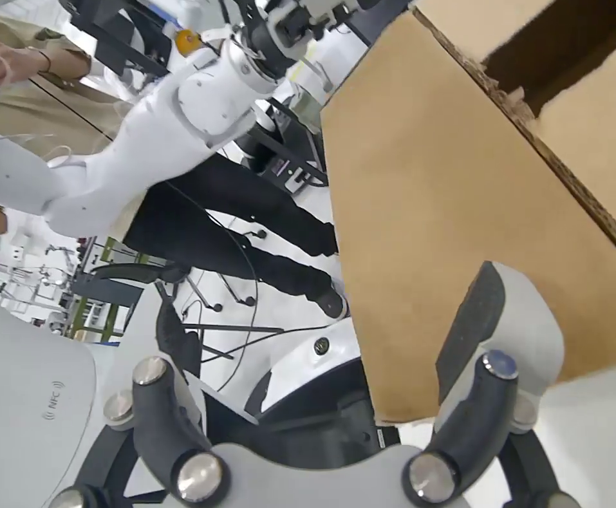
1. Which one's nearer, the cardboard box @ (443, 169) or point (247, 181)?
the cardboard box @ (443, 169)
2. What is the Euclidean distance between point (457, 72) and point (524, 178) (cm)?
~9.7 cm
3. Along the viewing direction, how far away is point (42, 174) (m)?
~0.508 m
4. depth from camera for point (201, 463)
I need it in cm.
~5.8 cm
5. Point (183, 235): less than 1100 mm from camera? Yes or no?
yes
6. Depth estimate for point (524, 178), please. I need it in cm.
~13.3 cm
